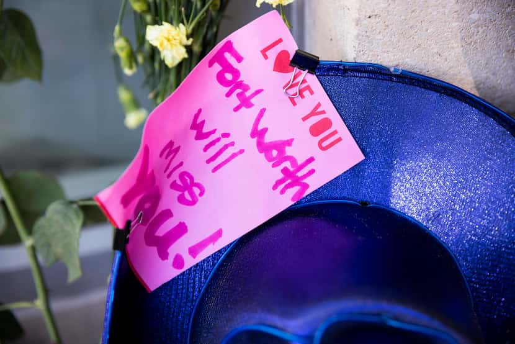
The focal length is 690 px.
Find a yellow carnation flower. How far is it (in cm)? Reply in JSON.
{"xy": [169, 41], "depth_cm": 53.7}
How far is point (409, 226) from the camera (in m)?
0.502
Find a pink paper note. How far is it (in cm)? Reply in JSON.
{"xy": [227, 154], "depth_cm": 51.4}
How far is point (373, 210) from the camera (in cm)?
51.0
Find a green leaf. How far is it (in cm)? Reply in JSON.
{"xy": [60, 236], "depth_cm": 64.1}
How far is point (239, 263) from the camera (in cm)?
50.0
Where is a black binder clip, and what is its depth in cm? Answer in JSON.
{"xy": [302, 65], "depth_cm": 51.5}
